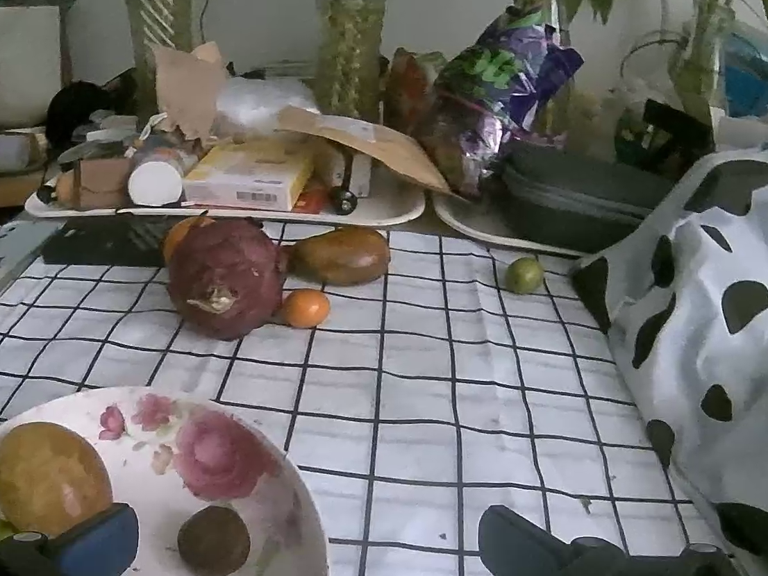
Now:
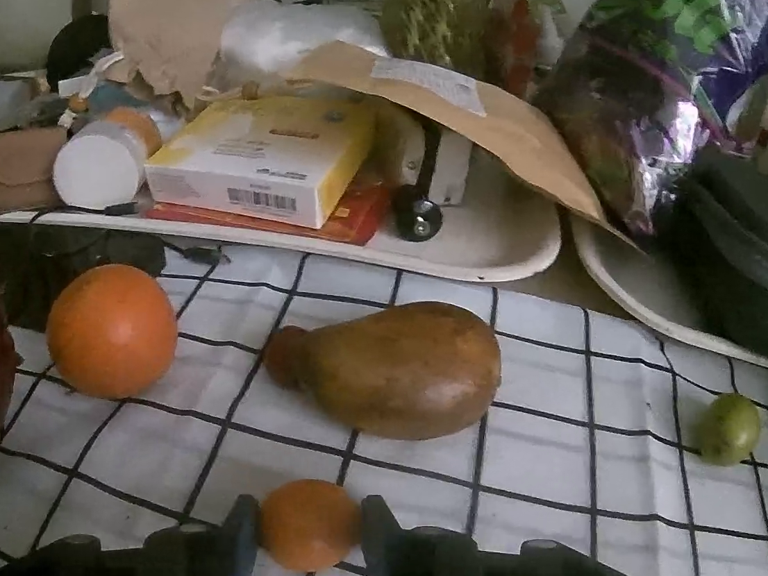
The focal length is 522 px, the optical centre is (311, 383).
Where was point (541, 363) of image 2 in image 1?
[415, 259]
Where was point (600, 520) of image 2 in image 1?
[450, 310]
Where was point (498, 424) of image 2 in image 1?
[393, 280]
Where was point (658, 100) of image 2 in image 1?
[476, 120]
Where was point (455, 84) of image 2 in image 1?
[360, 127]
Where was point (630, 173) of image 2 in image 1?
[461, 163]
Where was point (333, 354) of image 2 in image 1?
[311, 246]
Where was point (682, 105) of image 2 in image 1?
[489, 121]
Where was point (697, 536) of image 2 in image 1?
[509, 317]
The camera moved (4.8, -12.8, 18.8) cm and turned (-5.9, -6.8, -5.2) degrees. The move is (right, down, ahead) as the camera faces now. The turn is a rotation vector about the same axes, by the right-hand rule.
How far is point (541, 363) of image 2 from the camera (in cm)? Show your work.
Match in image 1: (415, 259)
Lens distortion: too large to triangulate
Depth by eye ~ 21.0 cm
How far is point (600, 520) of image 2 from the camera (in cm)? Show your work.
Match in image 1: (450, 310)
Lens distortion: too large to triangulate
Depth by eye ~ 16.1 cm
